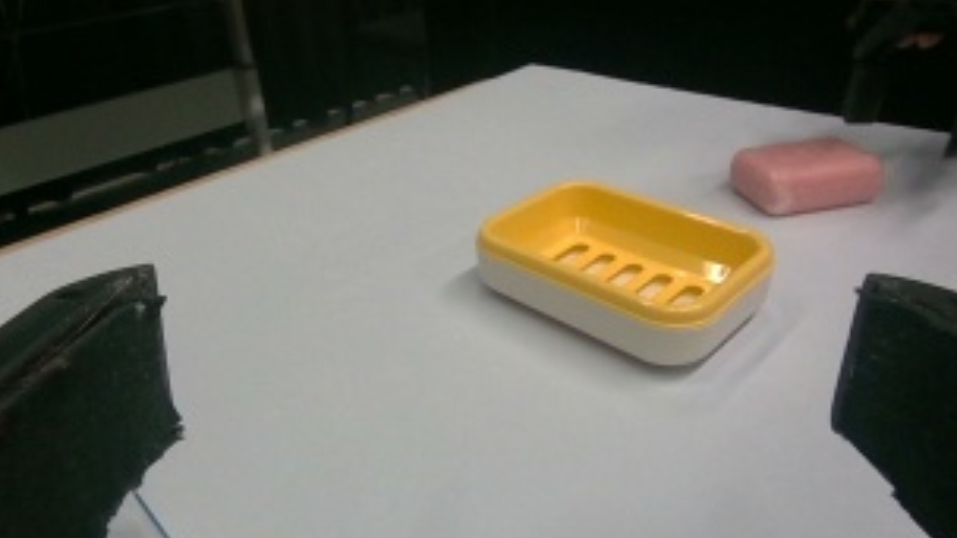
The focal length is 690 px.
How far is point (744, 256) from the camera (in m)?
0.335
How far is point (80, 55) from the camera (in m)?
1.806
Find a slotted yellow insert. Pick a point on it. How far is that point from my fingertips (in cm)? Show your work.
Where the fingertips would meet: at (496, 316), depth ≈ 11.4 cm
Slotted yellow insert: at (628, 259), depth ≈ 37.0 cm
Forward = object depth − fingertip depth = 37.0 − 11.4 = 25.6 cm
Right of the fingertips ≈ 9.3 cm
Down from the fingertips ≈ -1.4 cm
Straight-line distance = √(forward² + right² + down²) = √(25.6² + 9.3² + (-1.4)²) = 27.3 cm
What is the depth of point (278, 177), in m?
0.541
